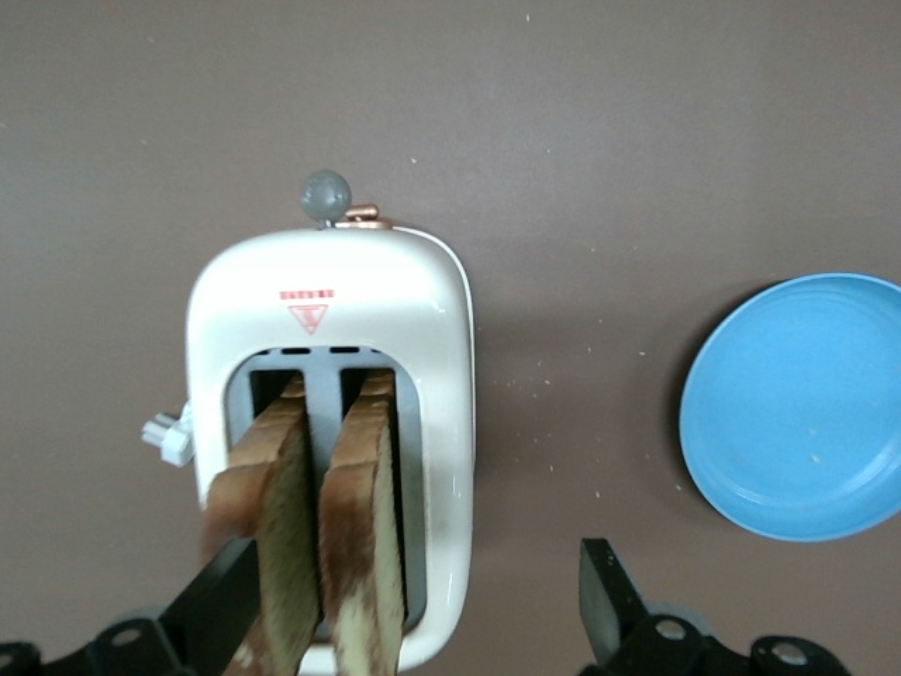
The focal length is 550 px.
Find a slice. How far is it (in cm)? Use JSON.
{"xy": [358, 524], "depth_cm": 18.8}
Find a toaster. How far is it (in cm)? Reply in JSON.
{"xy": [355, 295], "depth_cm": 23.5}
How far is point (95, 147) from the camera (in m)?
0.38
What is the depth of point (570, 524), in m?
0.43
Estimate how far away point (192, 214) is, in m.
0.39
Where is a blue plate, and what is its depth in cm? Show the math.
Location: (790, 416)
Edges: (790, 280), (790, 540)
Size in the image = 540 - 280 = 260 px
Physical size ≈ 19.4 cm
Distance = focal length · physical size / size in the image = 550 · 19.4 / 260 = 41.0 cm
